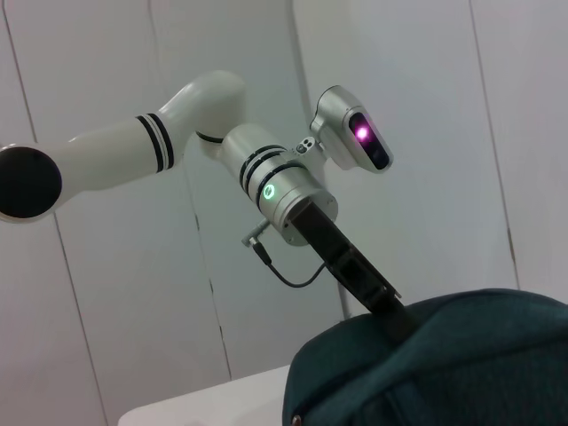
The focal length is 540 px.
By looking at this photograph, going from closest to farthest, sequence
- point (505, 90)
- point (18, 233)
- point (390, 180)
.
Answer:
1. point (505, 90)
2. point (390, 180)
3. point (18, 233)

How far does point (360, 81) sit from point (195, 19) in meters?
0.566

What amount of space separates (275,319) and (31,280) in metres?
0.685

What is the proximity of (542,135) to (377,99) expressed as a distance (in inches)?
17.70

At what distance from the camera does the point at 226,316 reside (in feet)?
5.115

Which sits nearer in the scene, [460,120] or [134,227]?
[460,120]

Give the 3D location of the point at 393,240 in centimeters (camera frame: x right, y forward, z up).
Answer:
(22.0, 114.3, -5.4)

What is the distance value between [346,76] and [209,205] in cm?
54.1

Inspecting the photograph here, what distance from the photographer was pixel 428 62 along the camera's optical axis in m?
0.864

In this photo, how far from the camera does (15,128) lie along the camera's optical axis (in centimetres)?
139.7

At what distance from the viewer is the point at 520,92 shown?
67.5 centimetres

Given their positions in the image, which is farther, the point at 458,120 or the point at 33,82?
the point at 33,82

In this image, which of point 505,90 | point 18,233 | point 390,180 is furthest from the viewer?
point 18,233

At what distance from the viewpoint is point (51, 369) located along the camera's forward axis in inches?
60.00

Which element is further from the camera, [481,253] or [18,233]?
[18,233]

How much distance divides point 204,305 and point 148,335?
180 millimetres

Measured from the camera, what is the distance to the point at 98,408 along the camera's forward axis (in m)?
1.550

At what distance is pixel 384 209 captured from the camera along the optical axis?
3.780ft

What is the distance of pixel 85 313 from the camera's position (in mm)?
1510

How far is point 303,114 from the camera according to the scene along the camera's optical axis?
59.56 inches

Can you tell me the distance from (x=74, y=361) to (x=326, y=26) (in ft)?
3.712

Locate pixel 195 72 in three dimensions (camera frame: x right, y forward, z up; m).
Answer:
(-0.255, 1.455, 0.385)

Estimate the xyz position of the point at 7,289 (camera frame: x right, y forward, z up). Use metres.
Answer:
(-0.773, 1.485, -0.205)
